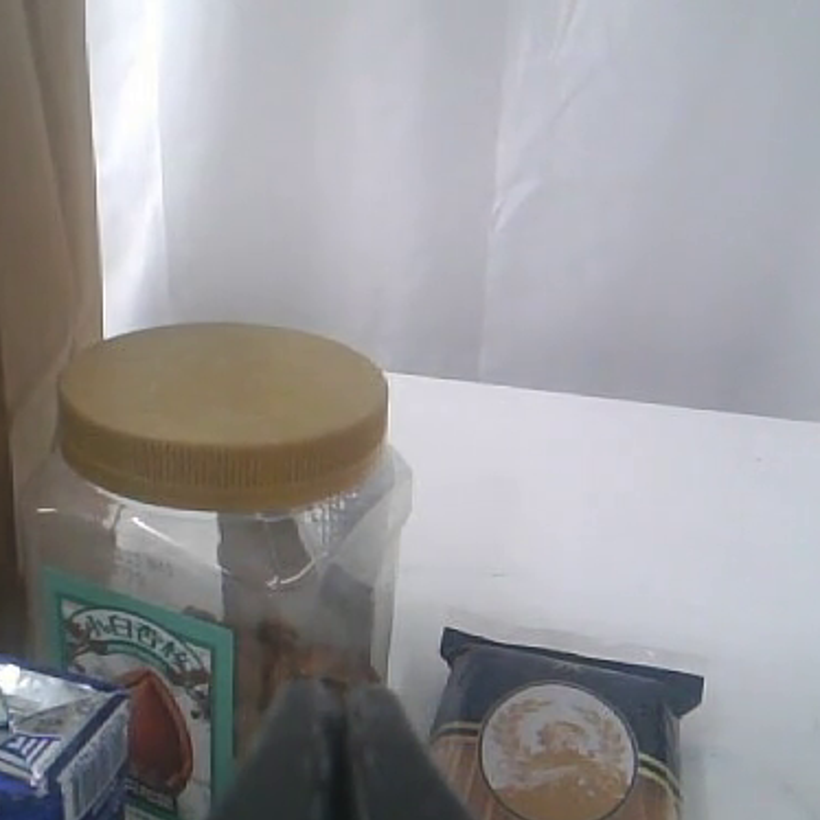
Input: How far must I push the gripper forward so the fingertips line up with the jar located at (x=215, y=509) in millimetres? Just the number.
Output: 154
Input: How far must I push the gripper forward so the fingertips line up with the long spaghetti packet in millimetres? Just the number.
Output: 218
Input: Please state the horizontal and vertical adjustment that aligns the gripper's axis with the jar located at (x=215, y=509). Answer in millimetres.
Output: 27 to the left, 31 down
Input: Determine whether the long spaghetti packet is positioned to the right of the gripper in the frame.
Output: yep
